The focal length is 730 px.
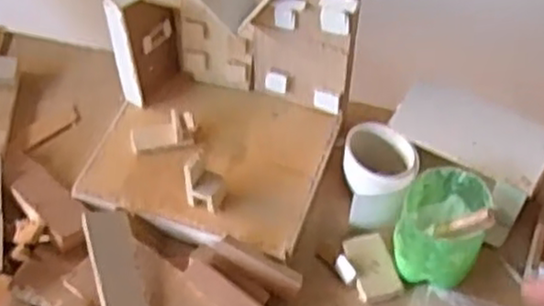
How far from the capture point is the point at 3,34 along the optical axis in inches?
27.32

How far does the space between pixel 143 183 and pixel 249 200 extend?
0.083m

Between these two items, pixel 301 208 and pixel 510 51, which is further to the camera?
pixel 510 51

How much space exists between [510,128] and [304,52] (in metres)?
0.162

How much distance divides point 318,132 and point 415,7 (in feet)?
1.872

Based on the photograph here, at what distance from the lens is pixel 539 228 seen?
555 mm

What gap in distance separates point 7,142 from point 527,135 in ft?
1.346

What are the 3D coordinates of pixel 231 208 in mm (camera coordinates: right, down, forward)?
(-31, 42, 549)

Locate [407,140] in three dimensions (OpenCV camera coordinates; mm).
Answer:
(100, -10, 546)

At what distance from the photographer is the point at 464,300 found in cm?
51.6

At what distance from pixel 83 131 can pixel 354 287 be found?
264 millimetres

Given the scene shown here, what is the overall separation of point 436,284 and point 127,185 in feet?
0.787

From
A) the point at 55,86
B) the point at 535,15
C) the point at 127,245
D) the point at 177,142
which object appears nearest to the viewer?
the point at 127,245

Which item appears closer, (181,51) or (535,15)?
(181,51)

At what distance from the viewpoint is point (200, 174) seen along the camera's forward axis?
1.738ft

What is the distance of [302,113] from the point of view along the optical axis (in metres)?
0.598

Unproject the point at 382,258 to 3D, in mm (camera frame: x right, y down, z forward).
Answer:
(80, 77, 540)

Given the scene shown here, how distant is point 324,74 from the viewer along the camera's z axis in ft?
1.869

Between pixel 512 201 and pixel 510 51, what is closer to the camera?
pixel 512 201

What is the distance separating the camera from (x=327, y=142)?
0.584 m

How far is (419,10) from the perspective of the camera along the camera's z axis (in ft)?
3.584

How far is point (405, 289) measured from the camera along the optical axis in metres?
0.529

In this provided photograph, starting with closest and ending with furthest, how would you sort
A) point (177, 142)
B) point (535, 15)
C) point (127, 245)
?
point (127, 245) → point (177, 142) → point (535, 15)
